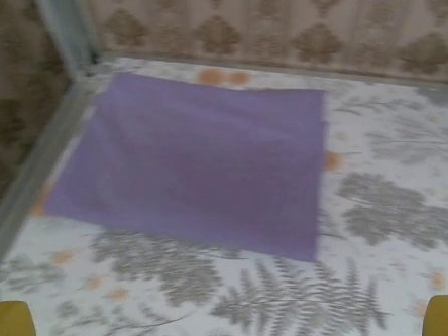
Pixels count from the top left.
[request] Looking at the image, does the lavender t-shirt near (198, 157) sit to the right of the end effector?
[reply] no
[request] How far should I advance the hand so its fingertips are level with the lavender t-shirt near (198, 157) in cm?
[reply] about 33.7 centimeters
